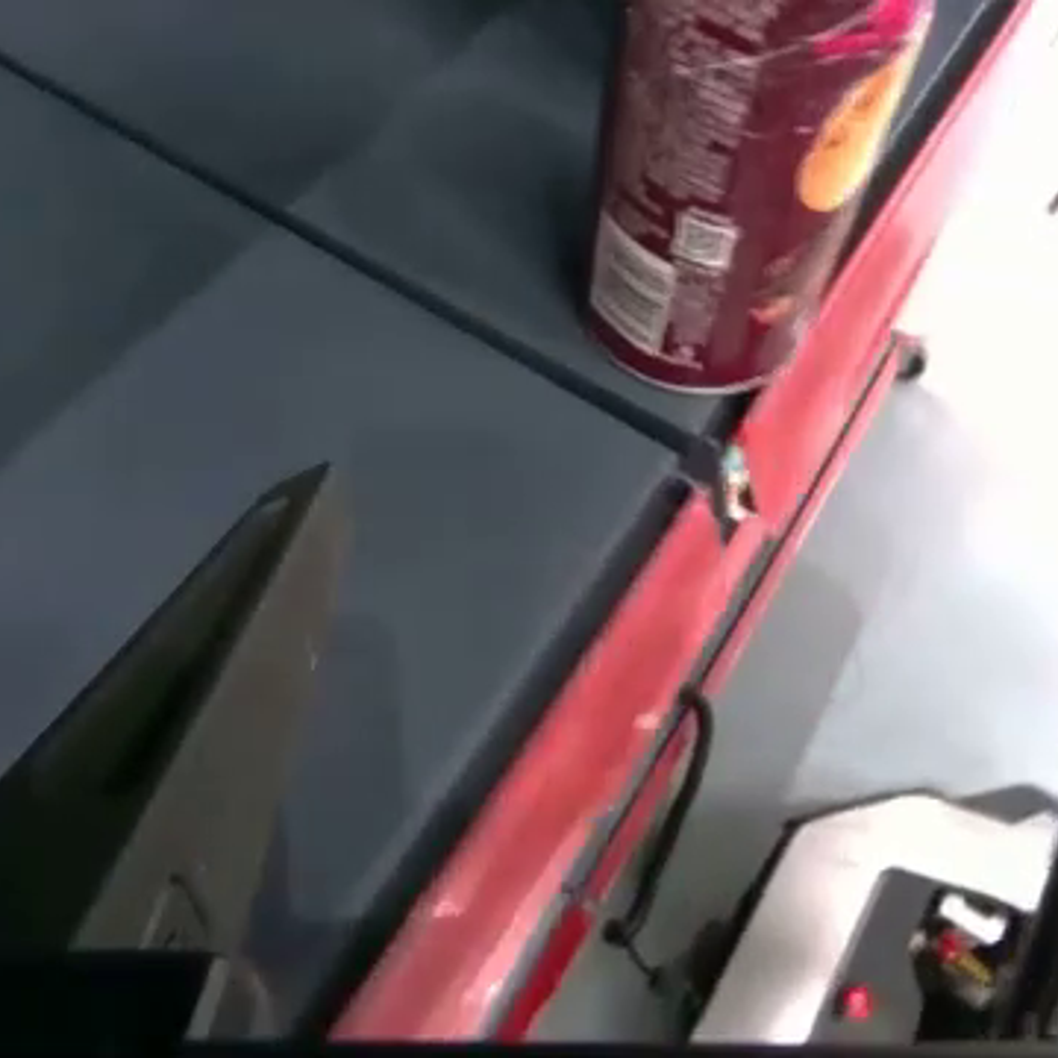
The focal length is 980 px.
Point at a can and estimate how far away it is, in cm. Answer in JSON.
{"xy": [762, 83], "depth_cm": 18.7}
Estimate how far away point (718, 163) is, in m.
0.199
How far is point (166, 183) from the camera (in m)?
0.278
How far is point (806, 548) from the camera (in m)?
1.342
